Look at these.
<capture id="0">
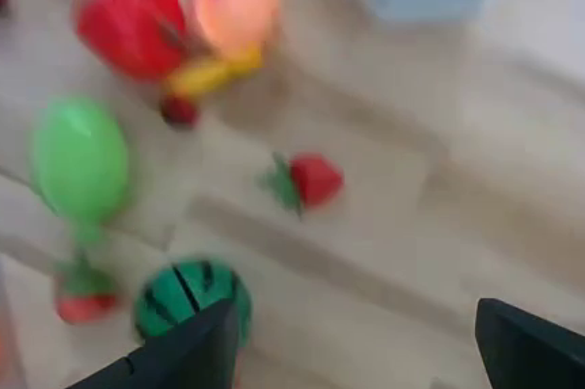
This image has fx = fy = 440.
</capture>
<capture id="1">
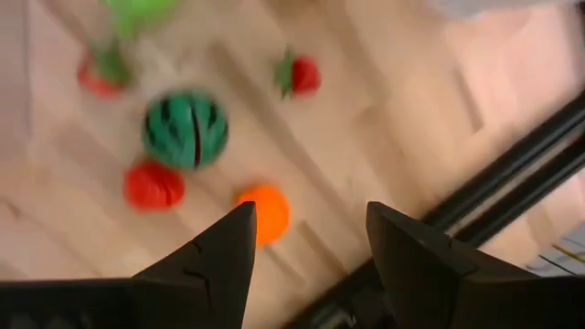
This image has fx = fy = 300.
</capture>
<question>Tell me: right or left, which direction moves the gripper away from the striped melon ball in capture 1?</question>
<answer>right</answer>
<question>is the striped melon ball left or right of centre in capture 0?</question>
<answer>left</answer>
